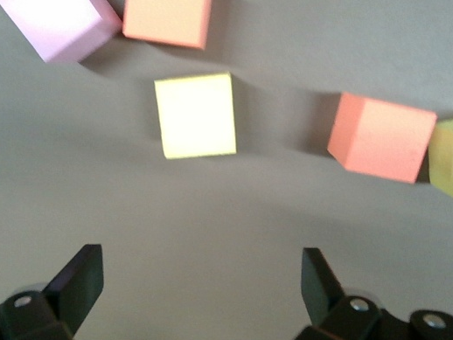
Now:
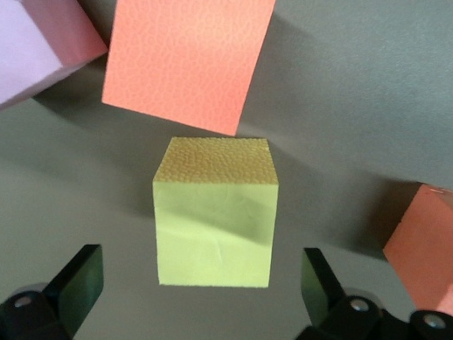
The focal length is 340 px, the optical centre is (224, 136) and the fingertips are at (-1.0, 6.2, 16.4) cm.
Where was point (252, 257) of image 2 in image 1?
[221, 128]
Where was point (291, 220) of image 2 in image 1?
[256, 131]
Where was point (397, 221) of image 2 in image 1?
[332, 124]
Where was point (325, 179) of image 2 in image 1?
[275, 98]
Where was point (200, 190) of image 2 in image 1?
[183, 84]
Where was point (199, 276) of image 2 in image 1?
[190, 148]
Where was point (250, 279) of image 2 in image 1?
[223, 146]
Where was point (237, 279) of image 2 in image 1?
[214, 147]
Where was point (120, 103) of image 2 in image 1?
[135, 32]
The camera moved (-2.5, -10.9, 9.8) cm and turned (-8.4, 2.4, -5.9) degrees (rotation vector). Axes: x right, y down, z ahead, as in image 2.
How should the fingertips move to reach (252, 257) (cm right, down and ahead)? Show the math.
Same point in image 1: (221, 128)
Lens distortion: small
Without the rotation = (221, 128) rotated by (8.4, -2.4, 5.9) degrees = (210, 77)
Disparity in y = 77 - 257 = -180 px
Pixels from centre = 77 - 136 = -59 px
Depth = (focal length · move down - pixels from centre · move ahead) / disparity = (340 · (-10.9) - (-59) · 9.8) / (-180) = (-3706 - (-578.2)) / (-180) = -3127.8 / (-180) = 17.4 cm
Right of the camera = (x - centre x) · depth / focal length = (252 - 224) · 17.4 / 340 = 1.4 cm
Down from the camera = (y - centre y) · depth / focal length = (257 - 136) · 17.4 / 340 = 6.2 cm
From the fingertips = (right, down, depth) - fingertips = (1.4, 6.2, 17.4) - (-1.0, 6.2, 16.4) = (2.4, 0.0, 1.0) cm
Between the fingers? maybe
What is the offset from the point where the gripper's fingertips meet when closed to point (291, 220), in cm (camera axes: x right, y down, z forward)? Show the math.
Same point in image 1: (256, 131)
Lens distortion: small
Without the rotation = (256, 131) rotated by (8.4, -2.4, 5.9) degrees = (245, 83)
Disparity in y = 83 - 220 = -137 px
Pixels from centre = 83 - 136 = -53 px
Depth = (focal length · move down - pixels from centre · move ahead) / disparity = (340 · (-10.9) - (-53) · 9.8) / (-137) = (-3706 - (-519.4)) / (-137) = -3186.6 / (-137) = 23.3 cm
Right of the camera = (x - centre x) · depth / focal length = (291 - 224) · 23.3 / 340 = 4.6 cm
Down from the camera = (y - centre y) · depth / focal length = (220 - 136) · 23.3 / 340 = 5.8 cm
From the fingertips = (right, down, depth) - fingertips = (4.6, 5.8, 23.3) - (-1.0, 6.2, 16.4) = (5.6, -0.4, 6.9) cm
Between the fingers? no
